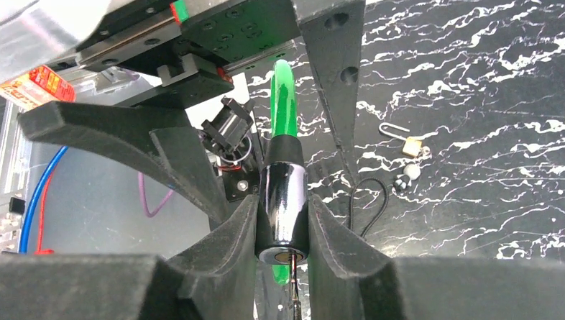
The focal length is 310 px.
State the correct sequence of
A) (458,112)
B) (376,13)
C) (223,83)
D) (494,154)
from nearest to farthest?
(223,83) → (494,154) → (458,112) → (376,13)

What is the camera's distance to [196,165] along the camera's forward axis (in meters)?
0.193

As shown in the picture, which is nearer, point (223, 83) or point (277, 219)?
point (277, 219)

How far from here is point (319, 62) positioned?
0.391ft

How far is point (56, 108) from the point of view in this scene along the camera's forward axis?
11.6 centimetres

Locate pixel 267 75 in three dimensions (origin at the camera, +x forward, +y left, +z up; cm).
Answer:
(66.5, 3.3, 17.9)

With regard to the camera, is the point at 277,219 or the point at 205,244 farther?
the point at 277,219

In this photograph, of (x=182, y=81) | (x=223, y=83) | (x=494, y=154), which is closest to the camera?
(x=182, y=81)

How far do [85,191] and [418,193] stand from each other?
637 millimetres

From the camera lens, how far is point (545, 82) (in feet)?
1.816

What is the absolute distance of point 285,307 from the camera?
0.484 m

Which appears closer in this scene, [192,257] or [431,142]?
[192,257]

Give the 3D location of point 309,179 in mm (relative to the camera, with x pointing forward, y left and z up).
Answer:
(559, -48, -35)

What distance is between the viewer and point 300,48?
2.231 feet

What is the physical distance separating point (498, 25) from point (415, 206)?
42.6 centimetres

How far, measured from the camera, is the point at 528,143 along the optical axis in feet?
1.695

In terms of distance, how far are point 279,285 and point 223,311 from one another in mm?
469

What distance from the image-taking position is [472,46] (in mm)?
609

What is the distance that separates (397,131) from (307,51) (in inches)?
19.51

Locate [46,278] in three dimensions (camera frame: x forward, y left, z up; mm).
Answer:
(33, 25, -12)

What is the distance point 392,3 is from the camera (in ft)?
2.254

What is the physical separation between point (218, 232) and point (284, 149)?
5.8 cm
